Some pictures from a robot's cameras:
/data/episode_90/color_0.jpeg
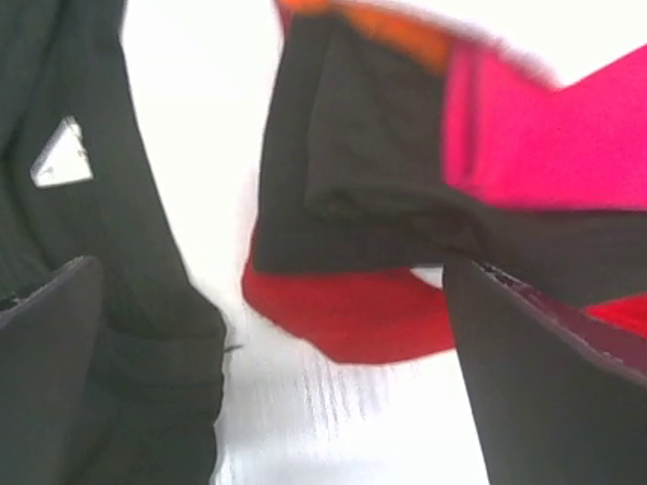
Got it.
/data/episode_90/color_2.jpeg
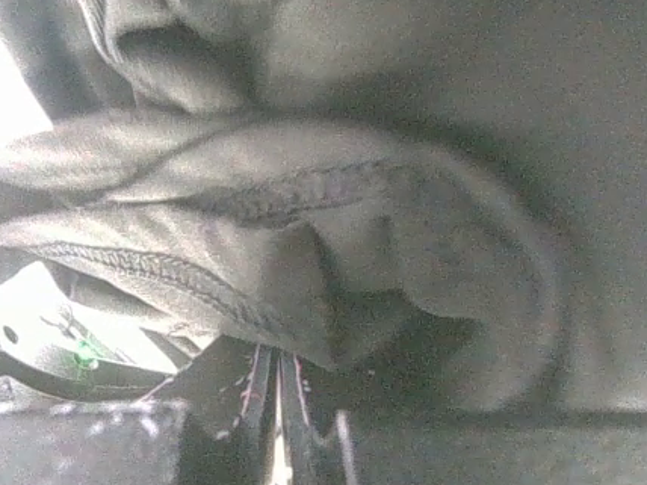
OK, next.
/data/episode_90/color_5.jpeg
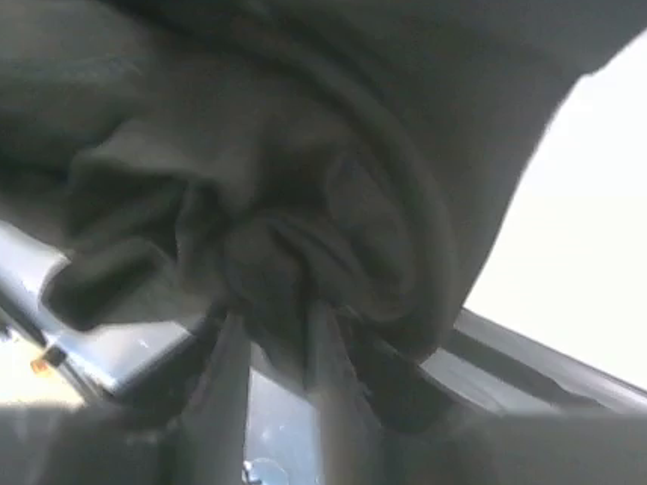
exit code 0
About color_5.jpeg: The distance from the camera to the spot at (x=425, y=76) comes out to fifteen centimetres.
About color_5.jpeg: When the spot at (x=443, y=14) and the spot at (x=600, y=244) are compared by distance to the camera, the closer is the spot at (x=443, y=14).
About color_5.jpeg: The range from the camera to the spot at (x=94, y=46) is sixteen centimetres.
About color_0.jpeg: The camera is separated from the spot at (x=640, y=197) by fourteen centimetres.
